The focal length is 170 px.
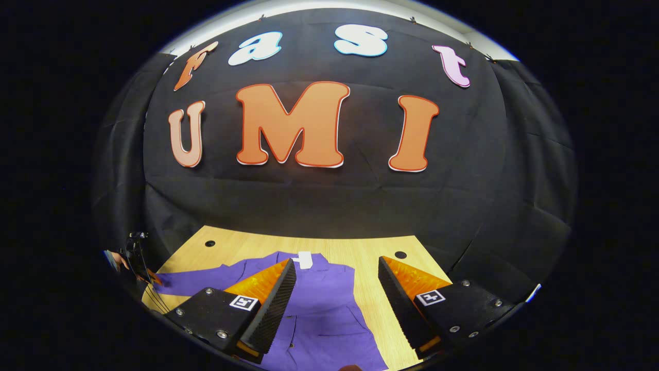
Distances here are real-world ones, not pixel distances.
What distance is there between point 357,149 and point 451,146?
0.383m

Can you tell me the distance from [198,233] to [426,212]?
3.654ft

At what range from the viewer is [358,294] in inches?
15.93

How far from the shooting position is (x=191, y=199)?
1.975 feet

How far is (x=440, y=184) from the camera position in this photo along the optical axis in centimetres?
57.5

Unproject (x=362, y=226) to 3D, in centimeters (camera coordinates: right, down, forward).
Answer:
(13.4, 17.7, 68.2)

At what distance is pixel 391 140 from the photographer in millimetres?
493

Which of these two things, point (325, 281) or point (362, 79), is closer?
point (362, 79)

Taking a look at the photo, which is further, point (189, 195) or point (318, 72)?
point (189, 195)

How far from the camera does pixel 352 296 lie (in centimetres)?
39.4

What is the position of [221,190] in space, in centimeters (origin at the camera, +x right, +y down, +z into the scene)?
(-45.5, 0.0, 58.4)

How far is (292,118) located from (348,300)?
63.2 cm

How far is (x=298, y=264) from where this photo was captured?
20.94 inches

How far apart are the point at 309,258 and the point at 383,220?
0.350m

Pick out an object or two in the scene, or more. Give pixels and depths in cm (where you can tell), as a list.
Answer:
- purple ribbed garment [319,309]: 34.1 cm
- outstretched sleeve [180,281]
- wooden table [247,242]: 63.9 cm
- white label [305,259]: 56.2 cm

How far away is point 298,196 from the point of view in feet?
1.969

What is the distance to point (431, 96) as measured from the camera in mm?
404

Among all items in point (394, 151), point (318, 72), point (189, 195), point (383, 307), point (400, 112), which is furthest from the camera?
point (189, 195)
